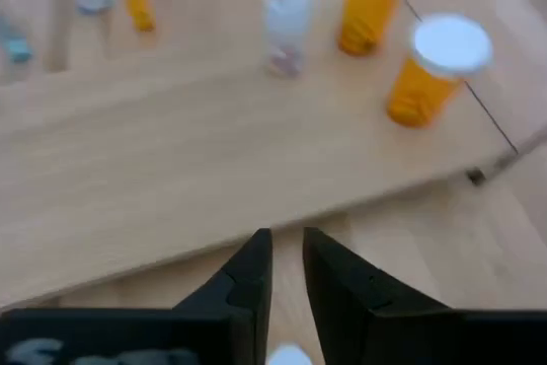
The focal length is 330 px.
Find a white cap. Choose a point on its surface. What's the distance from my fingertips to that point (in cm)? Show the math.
Where the fingertips would meet: at (287, 240), depth ≈ 10.9 cm
White cap: at (450, 41), depth ≈ 19.7 cm
Forward = object depth - fingertip depth = 19.7 - 10.9 = 8.8 cm
Right of the fingertips ≈ 10.8 cm
Down from the fingertips ≈ -10.6 cm
Distance = sqrt(forward^2 + right^2 + down^2) = sqrt(8.8^2 + 10.8^2 + (-10.6)^2) = 17.5 cm
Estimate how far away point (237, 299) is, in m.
0.06
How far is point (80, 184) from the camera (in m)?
0.24
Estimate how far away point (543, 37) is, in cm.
33.9
